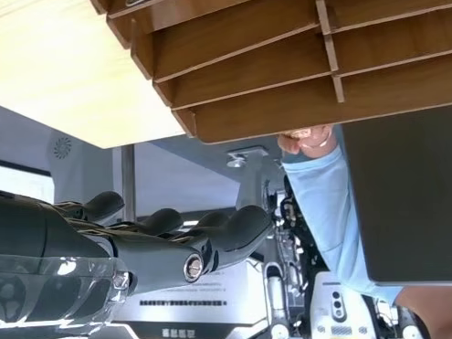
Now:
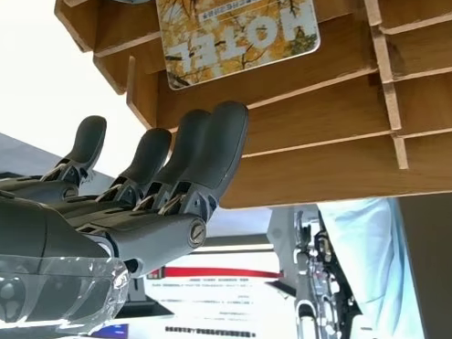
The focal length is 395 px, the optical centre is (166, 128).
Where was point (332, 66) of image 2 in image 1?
[287, 23]
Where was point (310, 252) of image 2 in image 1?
[277, 221]
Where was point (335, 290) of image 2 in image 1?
[300, 253]
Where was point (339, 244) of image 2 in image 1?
[304, 200]
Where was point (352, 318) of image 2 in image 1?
[315, 275]
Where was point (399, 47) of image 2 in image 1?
[334, 7]
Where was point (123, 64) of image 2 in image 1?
[128, 25]
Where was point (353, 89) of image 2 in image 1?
[302, 41]
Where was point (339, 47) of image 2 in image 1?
[292, 9]
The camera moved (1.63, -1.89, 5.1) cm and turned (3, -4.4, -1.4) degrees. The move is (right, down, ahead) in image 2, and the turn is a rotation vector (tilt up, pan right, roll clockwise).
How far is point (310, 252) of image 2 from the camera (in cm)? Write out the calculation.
In image 1: (277, 221)
Lens distortion: small
With the camera's turn undone = (277, 221) rotated by (-3, 4.4, 1.4) degrees = (310, 249)
Shift in y = 249 - 252 = -3 px, too small to triangulate
Estimated depth ≈ 205.7 cm
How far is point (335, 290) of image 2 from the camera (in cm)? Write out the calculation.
In image 1: (300, 253)
Lens distortion: small
With the camera's turn undone = (300, 253) rotated by (-3, 4.4, 1.4) degrees = (334, 284)
Shift in y = 284 - 290 = -6 px, too small to triangulate
Estimated depth ≈ 191.2 cm
